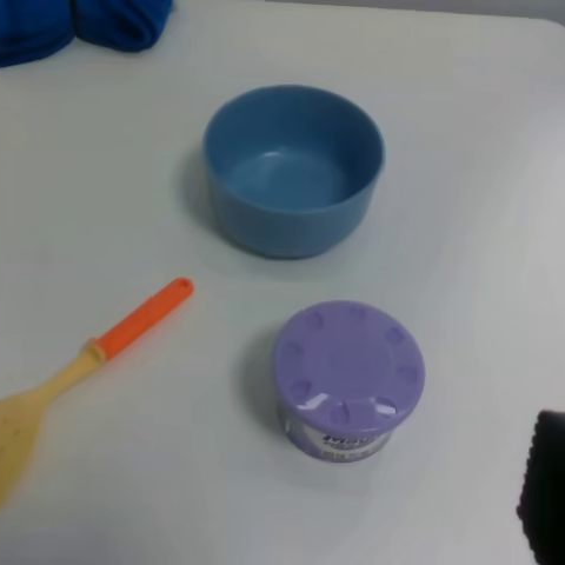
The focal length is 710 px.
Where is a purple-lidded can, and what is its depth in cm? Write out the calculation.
Location: (346, 379)
Edges: (348, 301), (348, 462)
Size in the image = 462 − 301 = 161 px
Actual size ≈ 8.3 cm
Distance = focal length × actual size / size in the image = 710 × 8.3 / 161 = 36.6 cm
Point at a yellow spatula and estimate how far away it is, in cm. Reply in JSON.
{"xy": [62, 381], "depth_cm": 40.3}
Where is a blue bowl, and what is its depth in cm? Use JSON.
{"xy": [293, 166], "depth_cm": 50.1}
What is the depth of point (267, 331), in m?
0.43
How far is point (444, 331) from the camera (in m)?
0.44
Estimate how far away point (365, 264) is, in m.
0.47
